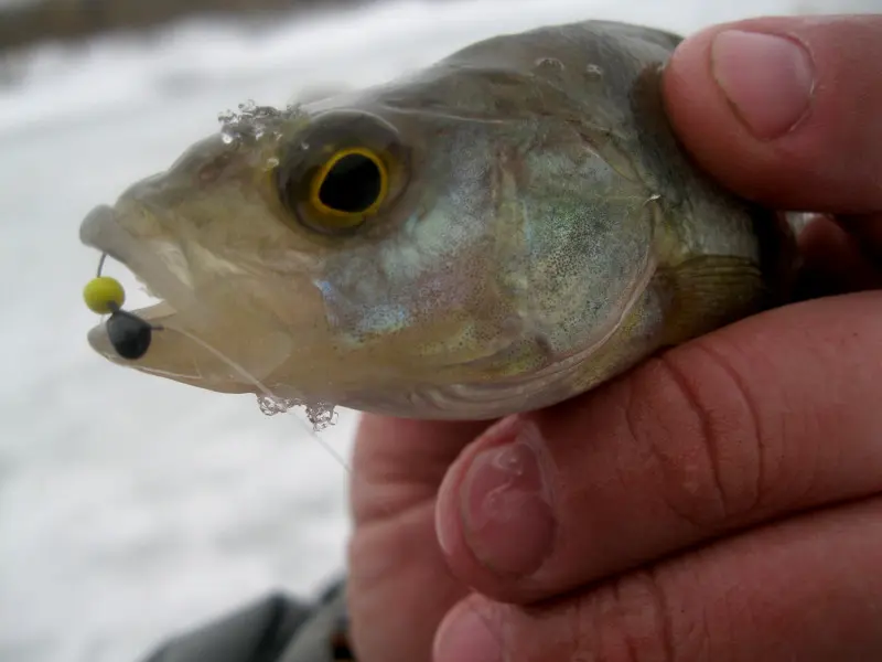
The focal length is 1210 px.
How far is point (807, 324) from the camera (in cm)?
13.8
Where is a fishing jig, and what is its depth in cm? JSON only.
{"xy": [119, 319], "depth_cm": 11.3}
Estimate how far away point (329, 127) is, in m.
0.114
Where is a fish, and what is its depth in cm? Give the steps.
Position in the image: (444, 236)
Endpoints: (86, 242), (775, 214)
Size in the image = √((775 - 86)² + (242 - 214)²) = 690 px
Actual size ≈ 6.8 cm
Depth = focal length × actual size / size in the image = 1210 × 6.8 / 690 = 11.9 cm
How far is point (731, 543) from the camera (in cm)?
13.8
